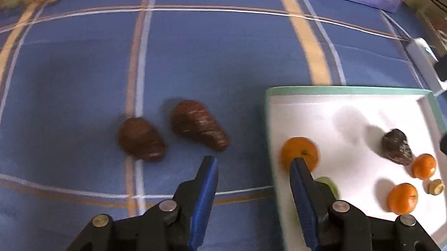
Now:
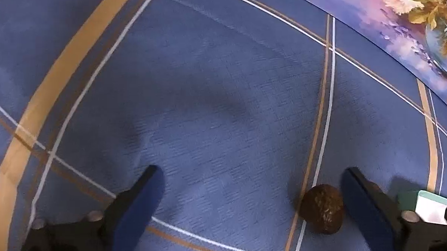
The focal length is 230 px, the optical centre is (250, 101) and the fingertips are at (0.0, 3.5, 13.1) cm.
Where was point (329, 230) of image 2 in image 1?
[156, 158]
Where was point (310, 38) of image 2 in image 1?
[126, 12]
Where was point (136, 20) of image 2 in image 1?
[13, 72]
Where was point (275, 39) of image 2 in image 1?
[95, 30]
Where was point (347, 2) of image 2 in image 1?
out of view
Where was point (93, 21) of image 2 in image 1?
out of view
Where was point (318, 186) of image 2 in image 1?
[127, 122]
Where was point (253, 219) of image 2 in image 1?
[94, 167]
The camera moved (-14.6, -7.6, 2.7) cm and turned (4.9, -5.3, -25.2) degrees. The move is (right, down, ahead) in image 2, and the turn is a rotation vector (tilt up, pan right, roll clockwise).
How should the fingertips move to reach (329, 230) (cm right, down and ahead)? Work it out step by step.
Match in image 1: (156, 158)
Lens distortion: too large to triangulate
Estimated depth ≈ 15.0 cm
Right of the camera ≈ 6.1 cm
Down from the camera ≈ 10.0 cm
From the fingertips = (right, down, depth) − fingertips = (6.1, 10.0, 15.0) − (0.0, 3.5, 13.1) = (6.1, 6.5, 1.9) cm
Would the fingertips close on that exact spot? no
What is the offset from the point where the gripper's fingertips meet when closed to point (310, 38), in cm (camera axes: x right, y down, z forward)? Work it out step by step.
Match in image 1: (126, 12)
Lens distortion: too large to triangulate
Estimated depth ≈ 25.0 cm
Right of the camera ≈ 6.9 cm
Down from the camera ≈ -7.2 cm
From the fingertips = (right, down, depth) − fingertips = (6.9, -7.2, 25.0) − (0.0, 3.5, 13.1) = (6.9, -10.7, 11.9) cm
Would the fingertips close on that exact spot? no
